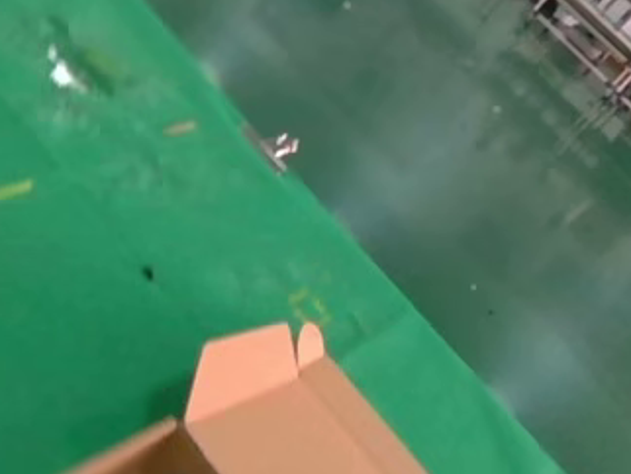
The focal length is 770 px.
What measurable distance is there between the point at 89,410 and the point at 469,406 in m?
0.39

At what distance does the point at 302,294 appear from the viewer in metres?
0.74

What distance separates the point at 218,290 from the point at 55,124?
0.21 m

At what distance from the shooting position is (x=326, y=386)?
2.149 feet

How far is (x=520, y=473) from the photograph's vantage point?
2.442 ft

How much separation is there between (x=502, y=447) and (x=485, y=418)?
0.110 ft

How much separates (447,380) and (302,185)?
27.4 centimetres

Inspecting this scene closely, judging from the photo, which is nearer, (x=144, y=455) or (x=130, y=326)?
(x=144, y=455)

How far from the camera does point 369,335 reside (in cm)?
75.9

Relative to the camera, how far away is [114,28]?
88.2 cm

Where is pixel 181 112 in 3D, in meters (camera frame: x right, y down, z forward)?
(-0.142, -0.135, 0.844)

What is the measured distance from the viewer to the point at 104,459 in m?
0.45

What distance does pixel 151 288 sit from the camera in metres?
0.64

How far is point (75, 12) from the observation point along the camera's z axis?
0.86m

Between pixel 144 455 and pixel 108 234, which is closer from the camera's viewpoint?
pixel 144 455

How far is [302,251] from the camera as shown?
2.605 feet

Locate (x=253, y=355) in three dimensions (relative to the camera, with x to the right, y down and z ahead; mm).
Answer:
(-43, 85, 579)

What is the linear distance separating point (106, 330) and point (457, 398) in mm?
361

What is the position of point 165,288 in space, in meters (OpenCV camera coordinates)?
(-0.118, 0.041, 0.646)

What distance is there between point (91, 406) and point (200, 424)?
75mm
